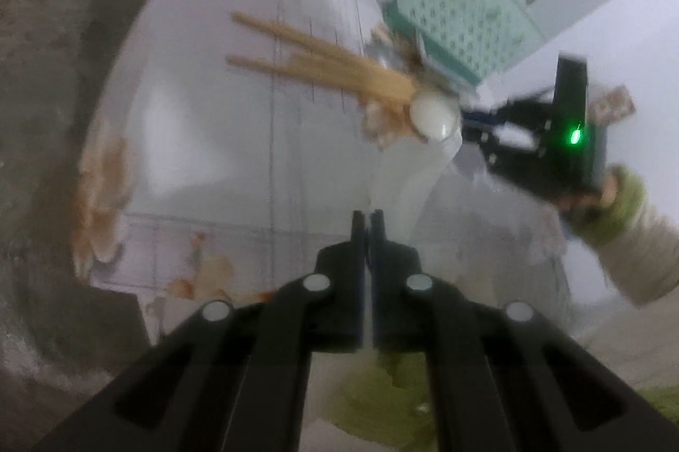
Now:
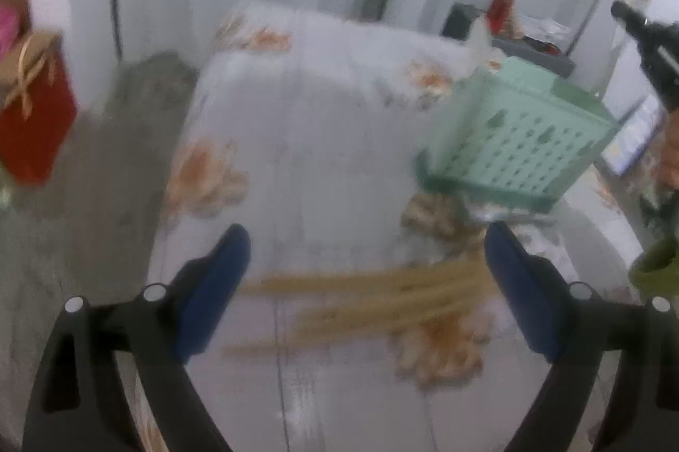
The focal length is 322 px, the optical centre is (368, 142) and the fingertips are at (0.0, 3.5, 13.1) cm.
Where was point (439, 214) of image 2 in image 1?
[398, 46]
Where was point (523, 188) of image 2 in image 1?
[462, 55]
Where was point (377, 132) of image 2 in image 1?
out of view
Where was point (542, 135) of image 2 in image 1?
[488, 12]
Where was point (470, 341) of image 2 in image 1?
[416, 134]
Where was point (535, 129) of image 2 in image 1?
[488, 5]
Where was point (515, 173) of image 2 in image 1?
[460, 38]
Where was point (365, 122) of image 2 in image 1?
out of view
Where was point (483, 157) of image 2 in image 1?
[444, 12]
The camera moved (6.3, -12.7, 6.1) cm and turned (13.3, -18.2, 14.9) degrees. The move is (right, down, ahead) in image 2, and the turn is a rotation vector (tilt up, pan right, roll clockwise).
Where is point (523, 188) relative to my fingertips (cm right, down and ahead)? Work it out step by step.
In image 1: (462, 55)
Lens distortion: too large to triangulate
Depth ≈ 32.7 cm
Right of the camera ≈ 17.2 cm
Down from the camera ≈ 5.1 cm
Offset = (right, down, depth) - fingertips = (17.2, 5.1, 32.7) - (0.0, 3.5, 13.1) = (17.2, 1.6, 19.6) cm
Is that point where the fingertips would close? no
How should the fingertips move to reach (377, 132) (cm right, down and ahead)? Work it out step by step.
In image 1: out of view, so can't triangulate
Depth ≈ 38.3 cm
Right of the camera = (x - centre x) × depth / focal length = (377 - 368) × 38.3 / 322 = 1.1 cm
Down from the camera = (y - centre y) × depth / focal length = (132 - 142) × 38.3 / 322 = -1.2 cm
Offset = (right, down, depth) - fingertips = (1.1, -1.2, 38.3) - (0.0, 3.5, 13.1) = (1.1, -4.7, 25.2) cm
Is that point where the fingertips would close? no
